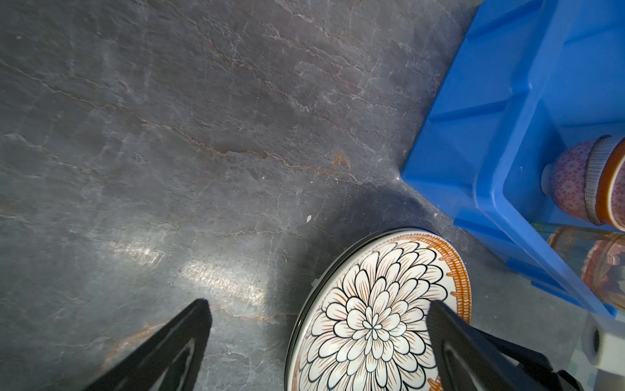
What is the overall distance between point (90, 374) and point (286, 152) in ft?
0.648

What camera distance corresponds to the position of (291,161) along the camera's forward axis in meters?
0.186

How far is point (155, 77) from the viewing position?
0.142m

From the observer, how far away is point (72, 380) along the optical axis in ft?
0.473

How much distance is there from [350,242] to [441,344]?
13.8 centimetres

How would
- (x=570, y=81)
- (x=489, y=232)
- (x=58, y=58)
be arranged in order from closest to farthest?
(x=58, y=58), (x=489, y=232), (x=570, y=81)

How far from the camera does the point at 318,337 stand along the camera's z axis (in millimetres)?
195

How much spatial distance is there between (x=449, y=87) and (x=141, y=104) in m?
0.270

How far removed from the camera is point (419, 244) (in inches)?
8.38

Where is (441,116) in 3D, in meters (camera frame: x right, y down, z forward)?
(0.122, -0.065, 0.212)

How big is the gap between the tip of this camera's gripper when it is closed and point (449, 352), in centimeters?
5.1

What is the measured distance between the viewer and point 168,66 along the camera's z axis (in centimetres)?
14.5

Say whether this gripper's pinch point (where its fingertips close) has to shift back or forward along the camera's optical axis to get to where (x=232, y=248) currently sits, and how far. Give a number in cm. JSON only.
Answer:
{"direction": "forward", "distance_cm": 8.1}

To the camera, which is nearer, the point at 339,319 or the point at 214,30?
the point at 214,30

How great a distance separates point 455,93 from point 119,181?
0.286m

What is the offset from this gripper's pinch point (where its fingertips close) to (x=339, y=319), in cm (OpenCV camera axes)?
(2.2, 6.4, 11.2)

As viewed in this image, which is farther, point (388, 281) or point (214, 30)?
point (388, 281)

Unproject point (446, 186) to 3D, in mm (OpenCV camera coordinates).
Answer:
(105, -2, 177)

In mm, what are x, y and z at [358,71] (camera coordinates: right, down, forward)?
(39, -101, 201)

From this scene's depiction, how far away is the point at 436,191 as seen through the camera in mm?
203

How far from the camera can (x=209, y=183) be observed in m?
0.163

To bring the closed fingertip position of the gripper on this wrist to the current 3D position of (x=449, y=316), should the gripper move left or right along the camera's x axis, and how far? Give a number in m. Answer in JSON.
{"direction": "right", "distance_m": 0.050}

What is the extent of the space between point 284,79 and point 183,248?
0.144 metres

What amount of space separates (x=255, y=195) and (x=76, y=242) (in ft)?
0.369

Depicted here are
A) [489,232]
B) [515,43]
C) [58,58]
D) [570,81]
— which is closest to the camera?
[58,58]

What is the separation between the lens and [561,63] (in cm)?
26.4

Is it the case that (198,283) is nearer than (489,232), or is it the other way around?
(198,283)
